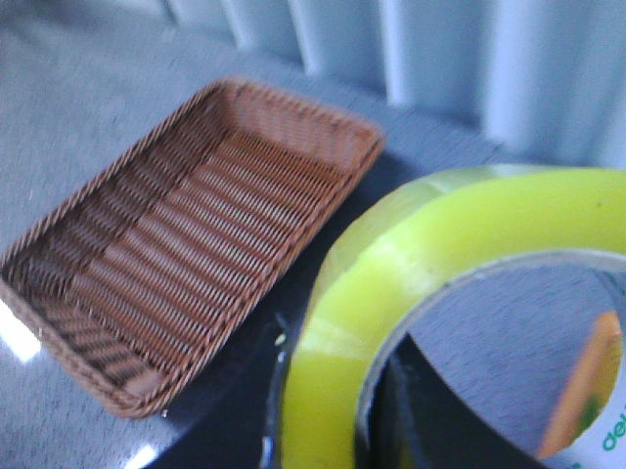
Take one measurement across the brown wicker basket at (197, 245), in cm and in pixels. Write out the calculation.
Real size ≈ 34.3 cm
Opposite edges: (57, 357), (311, 102)
Size in the image = √((311 - 57)² + (357 - 102)²) = 360 px
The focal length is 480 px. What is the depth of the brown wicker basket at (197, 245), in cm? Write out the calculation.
Depth = focal length × real size / size in the image = 480 × 34.3 / 360 = 45.7 cm
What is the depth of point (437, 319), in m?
0.418
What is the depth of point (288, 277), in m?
0.466
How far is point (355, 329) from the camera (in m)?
0.081
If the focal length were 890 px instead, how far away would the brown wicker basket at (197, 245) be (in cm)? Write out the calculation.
Depth = focal length × real size / size in the image = 890 × 34.3 / 360 = 84.8 cm
